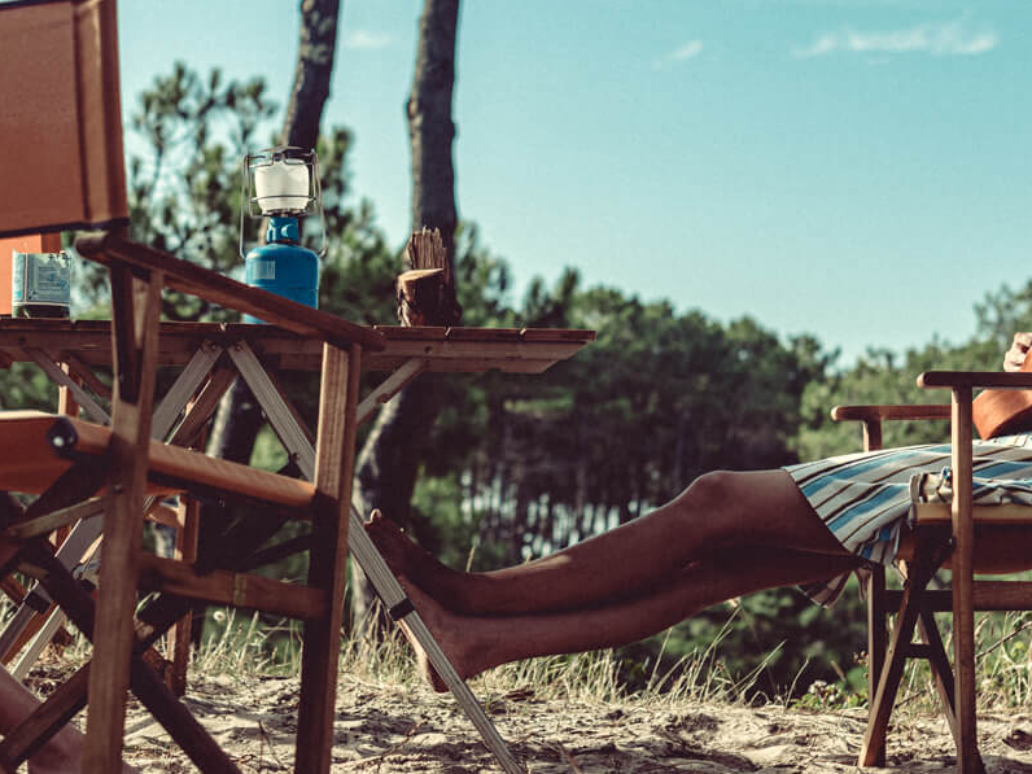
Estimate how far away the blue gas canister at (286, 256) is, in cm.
301.4
